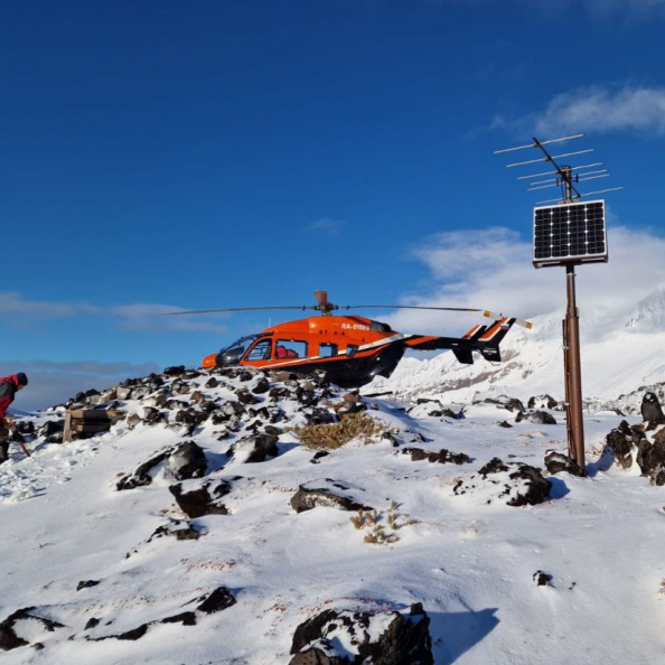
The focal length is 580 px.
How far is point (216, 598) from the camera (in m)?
4.773
